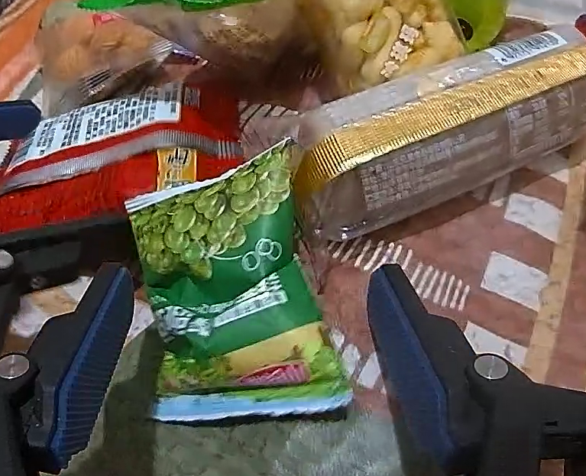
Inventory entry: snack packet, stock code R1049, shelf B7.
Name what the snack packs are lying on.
A patterned brown and white cloth
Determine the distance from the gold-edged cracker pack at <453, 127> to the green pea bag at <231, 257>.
2.6 inches.
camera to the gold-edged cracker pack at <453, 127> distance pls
4.7 inches.
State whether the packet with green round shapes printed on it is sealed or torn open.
It looks sealed.
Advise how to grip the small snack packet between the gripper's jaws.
Close the jaws gently on its sides so that the soft packet isn't crushed or burst.
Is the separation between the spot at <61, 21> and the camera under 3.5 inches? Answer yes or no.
No.
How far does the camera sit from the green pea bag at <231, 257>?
4.6 inches.
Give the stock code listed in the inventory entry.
R1049
